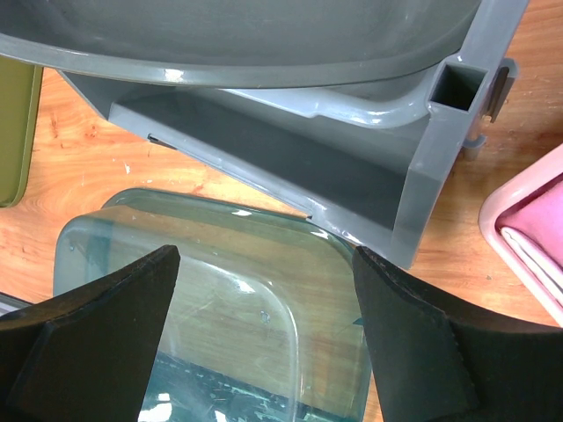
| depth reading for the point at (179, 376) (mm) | 408 |
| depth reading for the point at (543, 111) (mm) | 231 |
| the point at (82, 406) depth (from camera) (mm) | 80 |
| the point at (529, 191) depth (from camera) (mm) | 169 |
